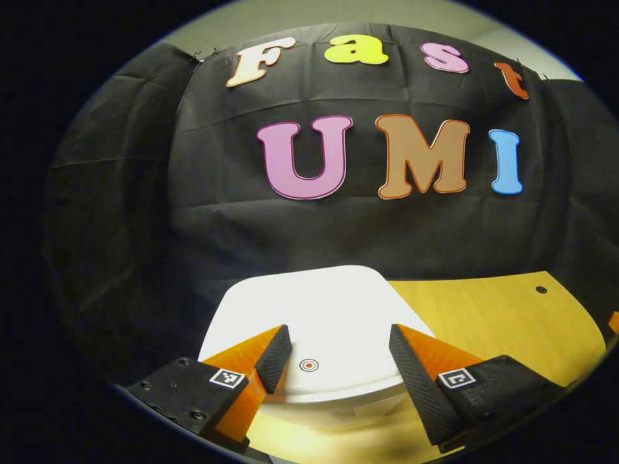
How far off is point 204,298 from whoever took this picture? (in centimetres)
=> Close to 85.0cm.
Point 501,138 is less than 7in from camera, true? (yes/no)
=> no
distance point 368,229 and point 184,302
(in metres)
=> The distance is about 0.834m.
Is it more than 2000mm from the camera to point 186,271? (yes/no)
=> no
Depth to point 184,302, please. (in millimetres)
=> That's 722mm.
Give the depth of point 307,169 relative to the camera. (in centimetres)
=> About 60.7cm from the camera.
